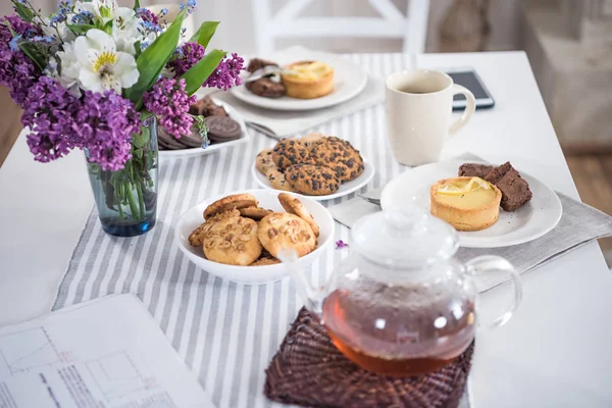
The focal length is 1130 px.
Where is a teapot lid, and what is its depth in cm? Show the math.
Location: (404, 238)
Edges: (351, 235), (458, 240)
Apparent span = √((458 − 351)² + (240 − 235)²) = 107 px
True span ≈ 9.4 cm
Distance from the camera = focal length × true span / apparent span = 1130 × 9.4 / 107 = 99.3 cm
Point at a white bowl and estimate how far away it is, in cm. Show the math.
Location: (252, 271)
Edges: (179, 247), (332, 231)
Apparent span = √((332 − 179)² + (247 − 231)²) = 154 px
True span ≈ 16.2 cm
Distance from the camera = focal length × true span / apparent span = 1130 × 16.2 / 154 = 118.9 cm
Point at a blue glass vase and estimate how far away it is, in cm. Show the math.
Location: (129, 187)
Edges: (115, 235), (150, 116)
Apparent span = √((150 − 115)² + (235 − 116)²) = 124 px
True span ≈ 13.5 cm
Distance from the camera = focal length × true span / apparent span = 1130 × 13.5 / 124 = 123.0 cm
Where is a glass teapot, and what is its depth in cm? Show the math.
Location: (403, 295)
Edges: (301, 295), (521, 293)
Apparent span = √((521 − 301)² + (295 − 293)²) = 220 px
True span ≈ 19.4 cm
Distance from the camera = focal length × true span / apparent span = 1130 × 19.4 / 220 = 99.6 cm
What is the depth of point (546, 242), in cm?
123.1
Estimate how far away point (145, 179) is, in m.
1.234
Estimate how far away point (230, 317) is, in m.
1.132
